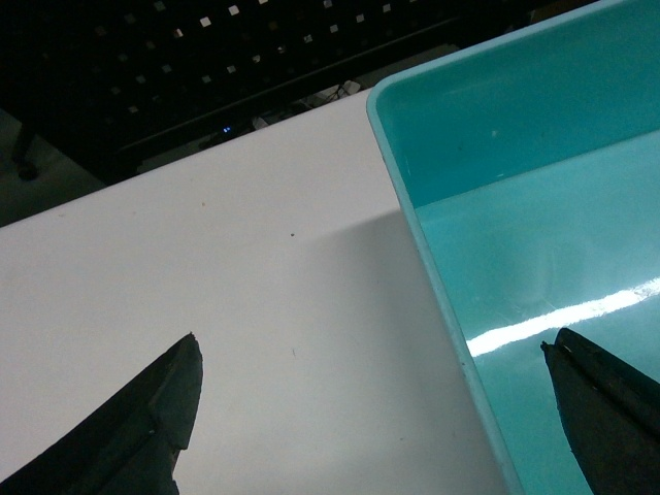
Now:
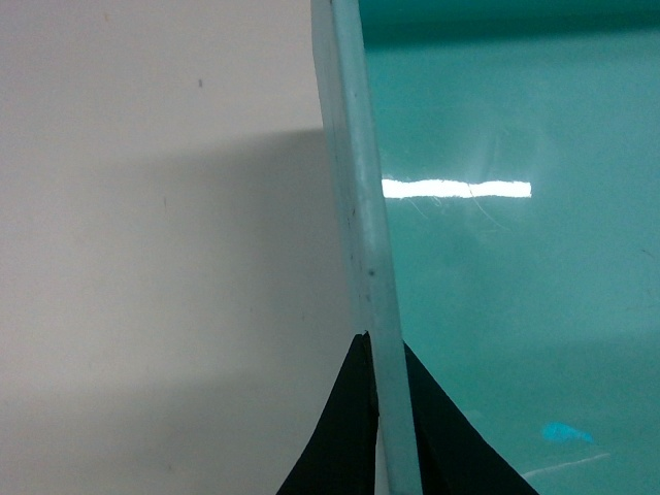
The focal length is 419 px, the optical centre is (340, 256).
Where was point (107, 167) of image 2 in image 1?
[223, 343]
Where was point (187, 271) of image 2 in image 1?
[313, 419]
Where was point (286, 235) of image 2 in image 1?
[389, 361]
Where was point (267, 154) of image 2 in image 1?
[350, 290]
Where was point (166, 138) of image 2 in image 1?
[263, 303]
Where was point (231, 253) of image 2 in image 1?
[346, 391]
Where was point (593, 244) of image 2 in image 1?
out of view
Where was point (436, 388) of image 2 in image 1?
on the gripper
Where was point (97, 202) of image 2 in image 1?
[223, 376]
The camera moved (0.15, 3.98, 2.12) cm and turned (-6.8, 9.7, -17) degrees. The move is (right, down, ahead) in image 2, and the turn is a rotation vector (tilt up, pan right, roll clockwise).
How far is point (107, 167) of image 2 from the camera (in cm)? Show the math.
Same point in image 1: (223, 343)
Lens distortion: small
Without the rotation = (223, 343) rotated by (6.8, -9.7, 17) degrees = (130, 246)
Disparity in y = 246 - 167 = 79 px
Pixels from centre = 246 - 256 = -10 px
Depth = (focal length × move down - pixels from centre × move ahead) / disparity = (419 × 3.98 - (-10) × 2.12) / 79 = (1667.62 - (-21.2)) / 79 = 1688.82 / 79 = 21.4 cm
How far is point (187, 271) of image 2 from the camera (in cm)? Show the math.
Same point in image 1: (313, 419)
Lens distortion: small
Without the rotation = (313, 419) rotated by (6.8, -9.7, 17) degrees = (204, 344)
Disparity in y = 344 - 271 = 73 px
Pixels from centre = 344 - 256 = 88 px
Depth = (focal length × move down - pixels from centre × move ahead) / disparity = (419 × 3.98 - 88 × 2.12) / 73 = (1667.62 - 186.56) / 73 = 1481.06 / 73 = 20.3 cm
